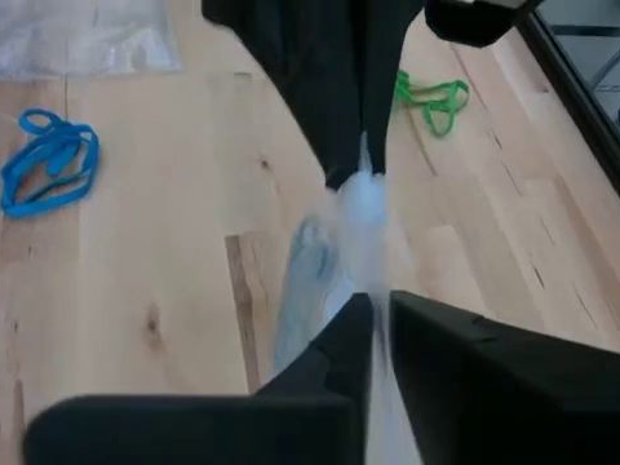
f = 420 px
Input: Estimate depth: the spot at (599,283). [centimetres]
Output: Estimated at 32.5 centimetres.
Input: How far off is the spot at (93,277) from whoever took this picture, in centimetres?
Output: Depth: 26.9 centimetres.
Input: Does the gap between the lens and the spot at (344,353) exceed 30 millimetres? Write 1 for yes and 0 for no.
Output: 1
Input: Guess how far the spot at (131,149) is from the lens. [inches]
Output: The camera is 12.5 inches from the spot at (131,149).
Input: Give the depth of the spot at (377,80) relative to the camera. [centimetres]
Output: Approximately 11.2 centimetres.
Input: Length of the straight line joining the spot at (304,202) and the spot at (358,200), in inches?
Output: Roughly 8.2 inches.
